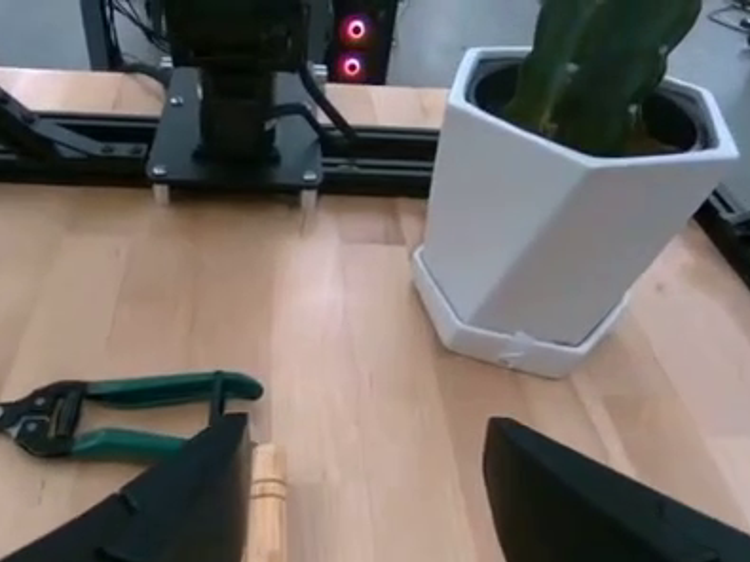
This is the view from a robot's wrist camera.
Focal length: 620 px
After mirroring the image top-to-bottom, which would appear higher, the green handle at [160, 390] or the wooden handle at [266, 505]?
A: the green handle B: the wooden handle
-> B
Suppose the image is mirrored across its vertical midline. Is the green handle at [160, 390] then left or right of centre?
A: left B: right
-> B
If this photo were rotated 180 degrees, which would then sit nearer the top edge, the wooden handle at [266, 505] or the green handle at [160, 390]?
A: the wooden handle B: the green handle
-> A
